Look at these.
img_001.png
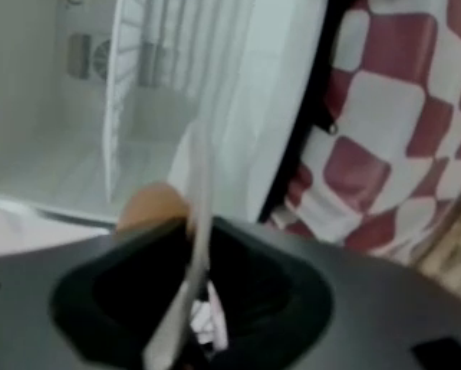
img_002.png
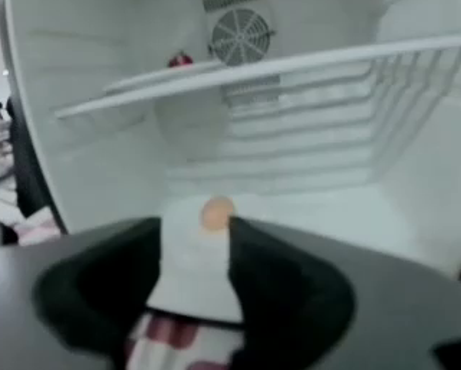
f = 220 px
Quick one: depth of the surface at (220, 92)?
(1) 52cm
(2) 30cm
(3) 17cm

(2) 30cm

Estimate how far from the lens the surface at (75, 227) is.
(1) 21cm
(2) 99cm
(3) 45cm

(1) 21cm

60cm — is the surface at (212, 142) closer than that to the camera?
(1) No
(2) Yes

(2) Yes

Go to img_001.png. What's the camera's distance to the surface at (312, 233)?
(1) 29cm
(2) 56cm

(1) 29cm

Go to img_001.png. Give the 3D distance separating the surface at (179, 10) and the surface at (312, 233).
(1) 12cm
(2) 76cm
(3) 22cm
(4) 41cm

(4) 41cm

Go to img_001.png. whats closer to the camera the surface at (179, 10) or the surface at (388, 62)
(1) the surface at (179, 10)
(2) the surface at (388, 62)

(2) the surface at (388, 62)

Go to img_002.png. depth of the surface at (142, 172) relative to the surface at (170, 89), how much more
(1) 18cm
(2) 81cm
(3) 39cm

(1) 18cm

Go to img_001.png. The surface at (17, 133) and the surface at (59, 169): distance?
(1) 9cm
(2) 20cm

(1) 9cm

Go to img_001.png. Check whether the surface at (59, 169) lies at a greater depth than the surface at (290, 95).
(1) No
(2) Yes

(2) Yes

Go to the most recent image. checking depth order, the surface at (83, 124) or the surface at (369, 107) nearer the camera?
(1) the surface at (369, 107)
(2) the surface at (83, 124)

(2) the surface at (83, 124)

